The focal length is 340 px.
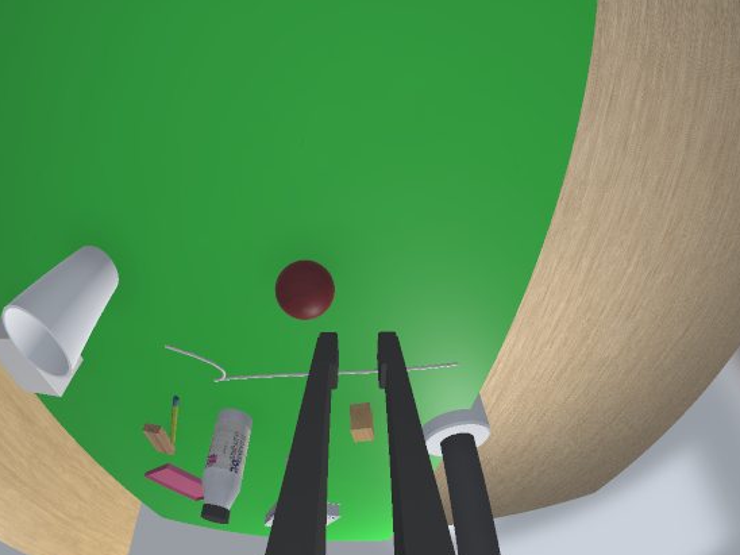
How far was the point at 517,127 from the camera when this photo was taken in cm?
19.8

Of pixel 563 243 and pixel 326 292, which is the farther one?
pixel 563 243

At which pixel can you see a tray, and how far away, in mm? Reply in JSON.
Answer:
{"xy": [177, 481], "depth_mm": 494}

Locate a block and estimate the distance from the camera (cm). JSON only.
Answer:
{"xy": [361, 421], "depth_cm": 33.0}

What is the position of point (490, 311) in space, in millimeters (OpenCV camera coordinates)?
(107, 29, 286)

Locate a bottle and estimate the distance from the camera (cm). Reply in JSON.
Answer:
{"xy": [224, 465], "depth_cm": 29.1}

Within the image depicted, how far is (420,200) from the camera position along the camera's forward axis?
22.7cm

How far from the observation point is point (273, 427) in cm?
37.5

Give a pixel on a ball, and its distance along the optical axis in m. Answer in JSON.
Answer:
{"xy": [304, 289], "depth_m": 0.216}

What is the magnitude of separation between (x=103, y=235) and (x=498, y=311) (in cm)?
35.1

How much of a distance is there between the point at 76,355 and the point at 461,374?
34.9 centimetres

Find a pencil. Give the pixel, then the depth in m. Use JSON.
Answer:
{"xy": [174, 419], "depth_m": 0.355}

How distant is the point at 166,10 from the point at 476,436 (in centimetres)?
51.0

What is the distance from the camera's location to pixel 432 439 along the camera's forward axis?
0.370 m

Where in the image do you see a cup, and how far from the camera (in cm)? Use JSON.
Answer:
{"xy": [61, 311], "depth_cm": 16.4}

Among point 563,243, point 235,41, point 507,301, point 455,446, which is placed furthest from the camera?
point 563,243

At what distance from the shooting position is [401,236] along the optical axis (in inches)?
9.51

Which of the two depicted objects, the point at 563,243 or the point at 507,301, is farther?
the point at 563,243

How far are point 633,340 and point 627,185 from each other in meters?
1.190

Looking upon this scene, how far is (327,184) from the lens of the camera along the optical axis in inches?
8.53

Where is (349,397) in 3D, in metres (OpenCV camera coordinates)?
(-0.022, 0.128, 0.344)

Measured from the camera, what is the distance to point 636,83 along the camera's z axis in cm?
91.1

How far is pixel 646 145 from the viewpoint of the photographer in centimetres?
105.8
